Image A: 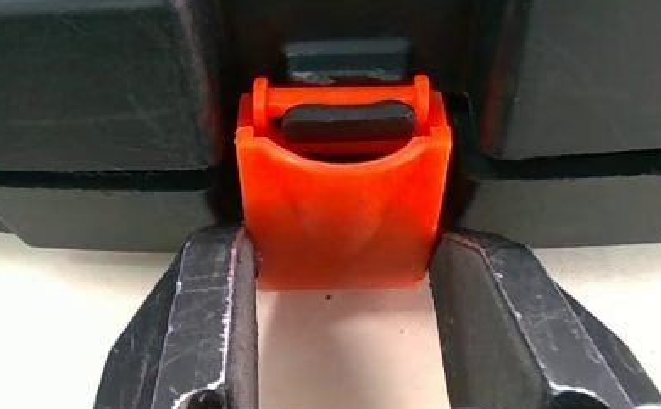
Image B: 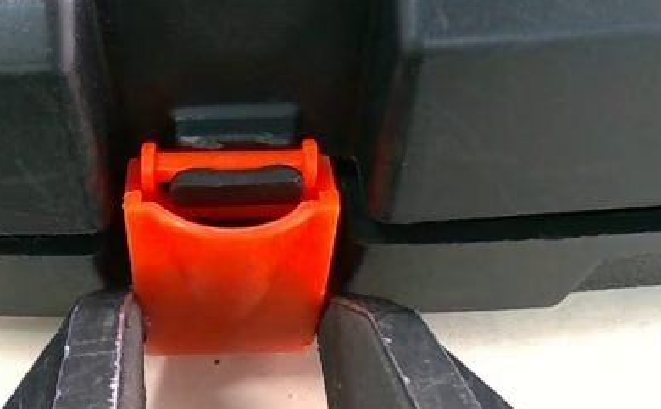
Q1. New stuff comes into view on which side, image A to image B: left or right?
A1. Right.

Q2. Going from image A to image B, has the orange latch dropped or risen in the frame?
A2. Dropped.

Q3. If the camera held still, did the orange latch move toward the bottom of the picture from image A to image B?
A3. Yes.

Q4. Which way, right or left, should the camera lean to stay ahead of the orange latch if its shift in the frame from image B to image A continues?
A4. Right.

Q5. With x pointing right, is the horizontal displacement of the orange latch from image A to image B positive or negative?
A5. Negative.

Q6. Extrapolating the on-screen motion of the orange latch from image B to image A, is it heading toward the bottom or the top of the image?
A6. The top.

